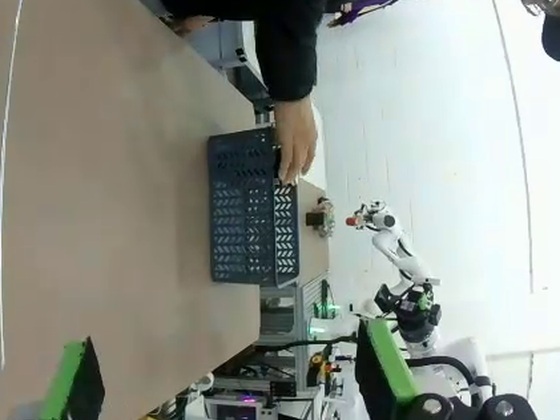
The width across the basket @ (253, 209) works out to 15.9 cm.
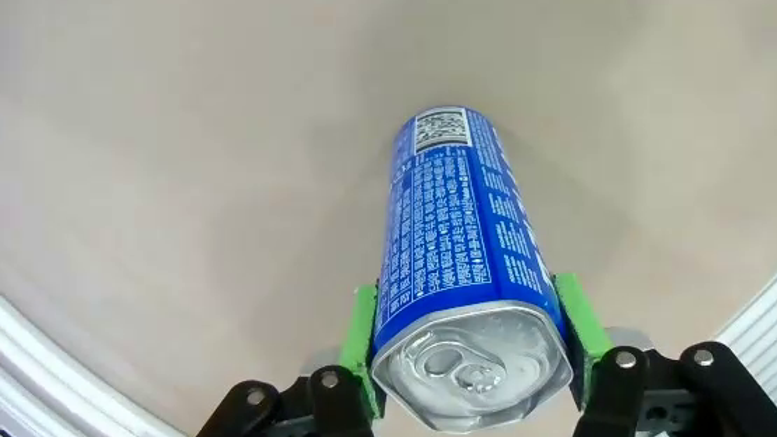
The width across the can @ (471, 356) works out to 4.3 cm.
